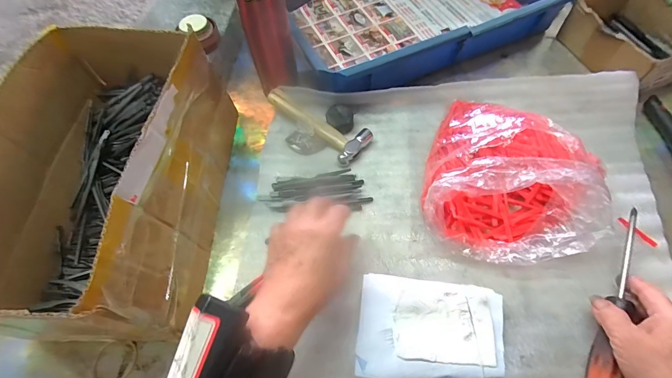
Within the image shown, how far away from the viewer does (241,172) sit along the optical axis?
1.528 ft

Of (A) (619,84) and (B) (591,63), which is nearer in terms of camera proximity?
(A) (619,84)

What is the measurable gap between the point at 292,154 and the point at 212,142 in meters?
0.106

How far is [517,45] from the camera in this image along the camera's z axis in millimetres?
568

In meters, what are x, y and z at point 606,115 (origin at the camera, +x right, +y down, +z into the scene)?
(0.368, -0.100, 0.470)

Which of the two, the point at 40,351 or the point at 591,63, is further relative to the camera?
the point at 591,63

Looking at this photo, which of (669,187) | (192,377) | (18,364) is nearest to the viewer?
(192,377)

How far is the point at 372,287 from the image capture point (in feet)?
1.125

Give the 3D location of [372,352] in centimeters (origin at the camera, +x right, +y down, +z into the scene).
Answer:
(3.3, 14.8, 31.3)

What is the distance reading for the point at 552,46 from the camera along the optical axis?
572mm

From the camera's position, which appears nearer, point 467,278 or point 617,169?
point 467,278

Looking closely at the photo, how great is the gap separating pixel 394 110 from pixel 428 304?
0.910 feet

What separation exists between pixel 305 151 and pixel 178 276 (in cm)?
22.4

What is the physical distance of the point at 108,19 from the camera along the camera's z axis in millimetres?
1531

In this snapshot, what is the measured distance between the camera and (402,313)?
0.329 metres

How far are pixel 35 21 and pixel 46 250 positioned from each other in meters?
1.678

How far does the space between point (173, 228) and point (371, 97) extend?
31.8 centimetres

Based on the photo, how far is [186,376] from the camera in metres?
0.207

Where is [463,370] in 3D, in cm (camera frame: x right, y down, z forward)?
(11.2, 15.9, 30.3)

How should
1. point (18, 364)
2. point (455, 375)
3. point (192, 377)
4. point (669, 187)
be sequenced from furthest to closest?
point (669, 187) > point (18, 364) > point (455, 375) > point (192, 377)

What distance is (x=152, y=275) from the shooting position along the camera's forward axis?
0.996ft

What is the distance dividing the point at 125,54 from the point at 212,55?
0.121 meters

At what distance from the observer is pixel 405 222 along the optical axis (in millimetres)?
419
